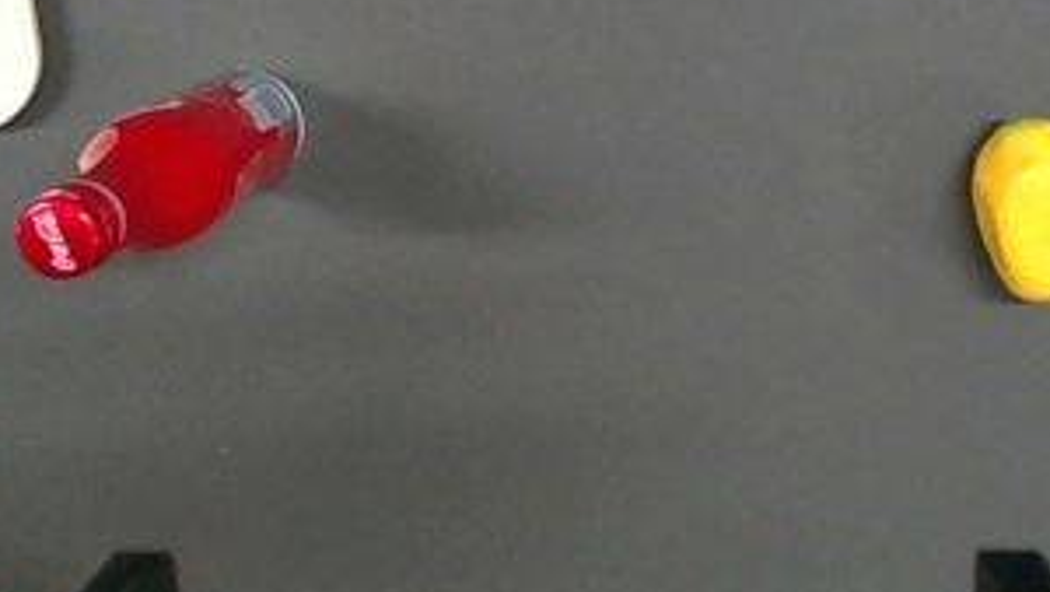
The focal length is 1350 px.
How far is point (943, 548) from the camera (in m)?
0.632
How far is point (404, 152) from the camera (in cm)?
60.1
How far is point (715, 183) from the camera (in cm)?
60.2
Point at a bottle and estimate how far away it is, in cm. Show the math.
Position in the image: (183, 162)
Endpoints: (130, 118), (191, 240)
Size in pixels = sqrt((191 - 130)^2 + (240 - 118)^2) = 136 px
True size: about 4.9 cm
Depth = focal length * true size / size in pixels = 1350 * 4.9 / 136 = 48.6 cm
